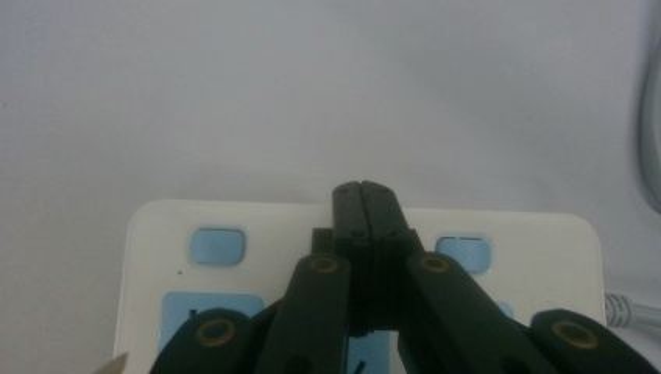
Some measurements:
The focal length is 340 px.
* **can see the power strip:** Yes
